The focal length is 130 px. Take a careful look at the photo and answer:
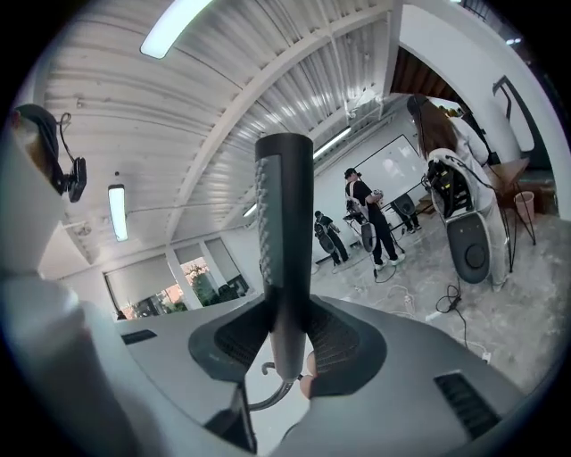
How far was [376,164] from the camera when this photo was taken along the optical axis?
6.493 ft

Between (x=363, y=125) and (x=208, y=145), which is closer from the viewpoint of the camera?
(x=208, y=145)

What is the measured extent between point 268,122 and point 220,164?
1010mm

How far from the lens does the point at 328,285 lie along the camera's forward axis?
8.792 feet

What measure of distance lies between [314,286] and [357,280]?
46.33 inches

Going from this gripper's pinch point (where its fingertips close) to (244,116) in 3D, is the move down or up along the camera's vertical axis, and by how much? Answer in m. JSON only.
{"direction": "up", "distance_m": 1.532}

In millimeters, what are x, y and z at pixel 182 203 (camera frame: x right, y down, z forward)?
(-1778, -434, 1904)

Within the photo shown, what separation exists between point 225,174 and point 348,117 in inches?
103.51

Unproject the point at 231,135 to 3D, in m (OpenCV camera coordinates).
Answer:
(-0.790, -1.321, 1.572)

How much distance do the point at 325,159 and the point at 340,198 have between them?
51.94 inches

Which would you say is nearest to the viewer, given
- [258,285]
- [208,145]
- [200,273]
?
[208,145]

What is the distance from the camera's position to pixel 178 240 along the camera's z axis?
2881mm

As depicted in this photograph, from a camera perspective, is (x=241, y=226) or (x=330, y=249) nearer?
(x=330, y=249)

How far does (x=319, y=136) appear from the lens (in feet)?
7.819

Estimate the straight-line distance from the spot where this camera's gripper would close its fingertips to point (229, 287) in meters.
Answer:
3.779

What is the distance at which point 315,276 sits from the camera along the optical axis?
143.65 inches

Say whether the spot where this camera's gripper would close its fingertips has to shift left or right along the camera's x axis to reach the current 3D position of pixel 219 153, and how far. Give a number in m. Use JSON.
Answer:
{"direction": "left", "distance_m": 1.019}

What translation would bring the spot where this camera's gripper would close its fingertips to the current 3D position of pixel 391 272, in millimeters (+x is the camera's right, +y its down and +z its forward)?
(1561, 596, 1578)

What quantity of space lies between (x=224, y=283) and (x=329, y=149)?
16.140 ft

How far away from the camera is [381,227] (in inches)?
67.92

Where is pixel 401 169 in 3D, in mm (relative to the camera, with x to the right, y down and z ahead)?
(1959, -1051, 1809)

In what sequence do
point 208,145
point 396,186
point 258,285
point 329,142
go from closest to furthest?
point 208,145
point 396,186
point 329,142
point 258,285

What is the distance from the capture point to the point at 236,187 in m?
2.879

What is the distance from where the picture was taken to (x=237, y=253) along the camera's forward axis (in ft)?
14.140

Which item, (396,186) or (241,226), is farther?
(241,226)

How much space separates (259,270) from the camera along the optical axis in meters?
4.582

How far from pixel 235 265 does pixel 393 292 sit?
13.310 feet
